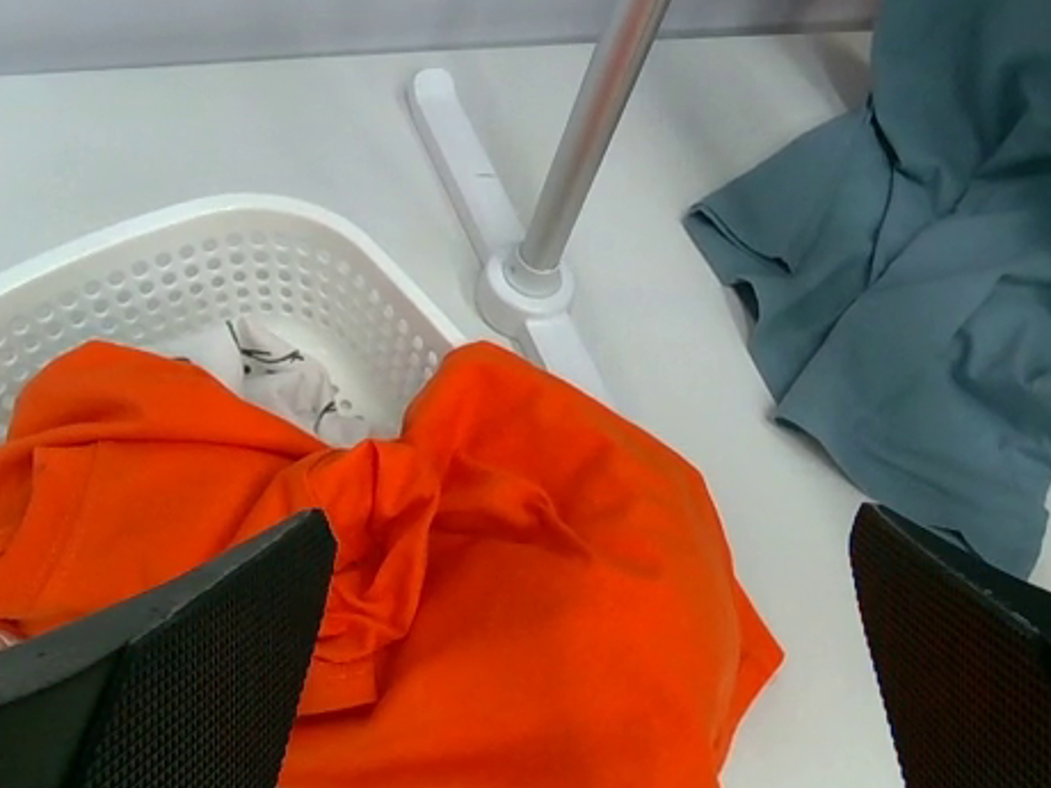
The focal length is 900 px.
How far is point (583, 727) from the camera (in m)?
0.333
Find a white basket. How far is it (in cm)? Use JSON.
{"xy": [135, 245], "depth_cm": 41.8}
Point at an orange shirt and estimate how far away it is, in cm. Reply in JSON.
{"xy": [547, 556], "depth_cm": 35.6}
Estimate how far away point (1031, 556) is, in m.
0.533
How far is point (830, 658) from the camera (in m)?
0.481
